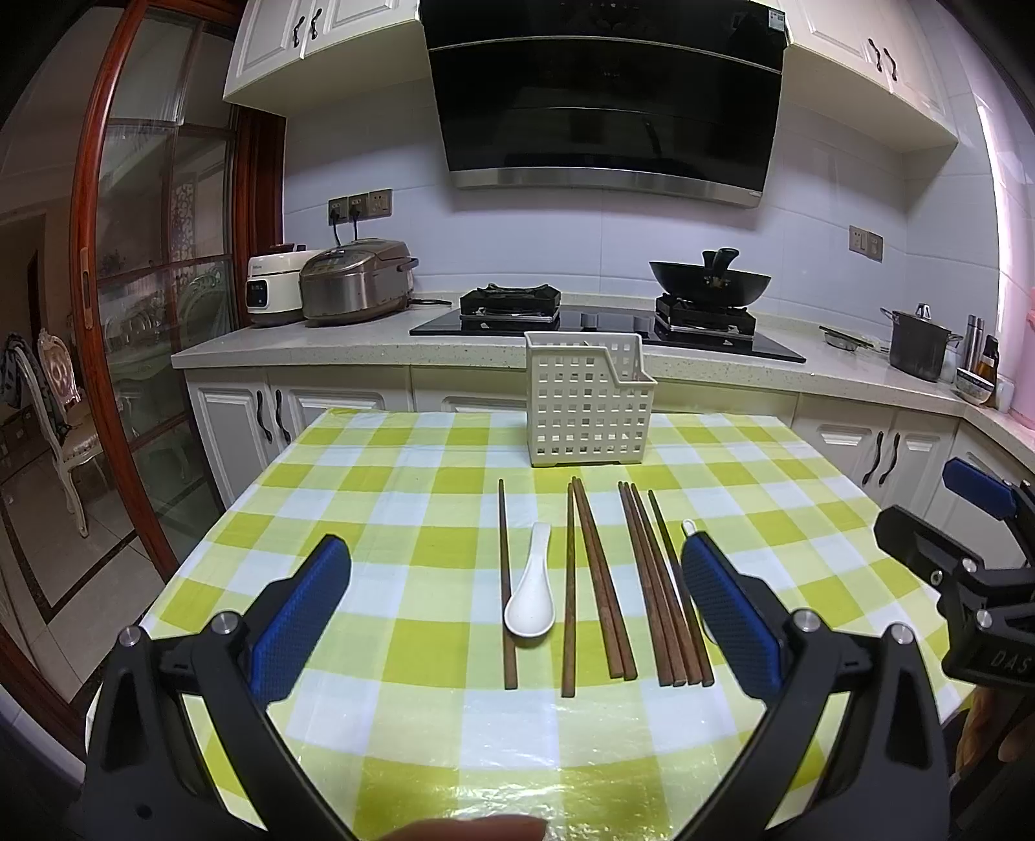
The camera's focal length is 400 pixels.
From the image, the width of the white perforated basket is estimated at 5.7 inches.
From where the picture was taken, the white perforated basket is about 17.3 inches away.
By my estimate, the white spoon located at <530, 609> is 10.4 inches from the camera.
The camera is separated from the wok by 28.5 inches.
